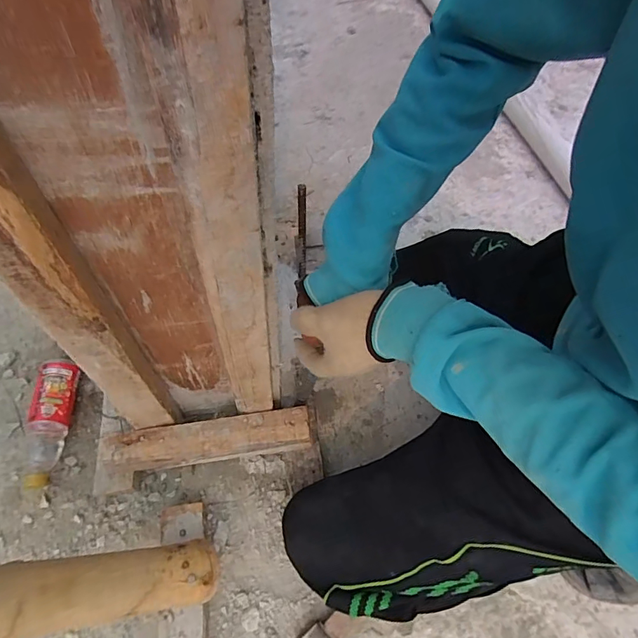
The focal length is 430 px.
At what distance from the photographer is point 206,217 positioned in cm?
30.3

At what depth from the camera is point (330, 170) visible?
1.077m

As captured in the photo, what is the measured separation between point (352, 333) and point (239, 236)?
0.420 feet

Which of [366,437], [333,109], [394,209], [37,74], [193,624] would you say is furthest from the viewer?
[333,109]

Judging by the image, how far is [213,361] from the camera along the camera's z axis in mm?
568

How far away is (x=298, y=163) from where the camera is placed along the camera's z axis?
1072 mm

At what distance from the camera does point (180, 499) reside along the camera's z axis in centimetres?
64.9

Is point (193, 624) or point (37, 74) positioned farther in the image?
point (193, 624)

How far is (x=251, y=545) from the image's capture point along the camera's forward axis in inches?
24.44

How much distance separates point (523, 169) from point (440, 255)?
654mm

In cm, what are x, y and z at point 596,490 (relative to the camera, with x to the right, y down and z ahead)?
(17.3, 10.7, 26.8)

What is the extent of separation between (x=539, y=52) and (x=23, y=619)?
634 mm

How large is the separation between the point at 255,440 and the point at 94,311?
30.3 centimetres

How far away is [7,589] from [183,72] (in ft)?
1.532

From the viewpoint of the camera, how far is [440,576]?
458mm

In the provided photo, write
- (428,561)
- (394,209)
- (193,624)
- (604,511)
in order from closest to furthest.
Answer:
(604,511), (394,209), (428,561), (193,624)

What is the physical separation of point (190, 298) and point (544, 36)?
0.367 metres

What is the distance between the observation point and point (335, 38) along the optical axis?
147.0 centimetres

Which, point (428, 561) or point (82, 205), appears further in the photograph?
point (428, 561)

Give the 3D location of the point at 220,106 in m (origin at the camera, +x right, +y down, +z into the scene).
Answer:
(-0.054, -0.117, 0.235)

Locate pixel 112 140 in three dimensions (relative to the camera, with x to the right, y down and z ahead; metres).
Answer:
(-0.137, -0.118, 0.284)

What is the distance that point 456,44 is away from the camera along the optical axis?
0.311 metres

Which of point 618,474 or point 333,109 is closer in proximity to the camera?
point 618,474
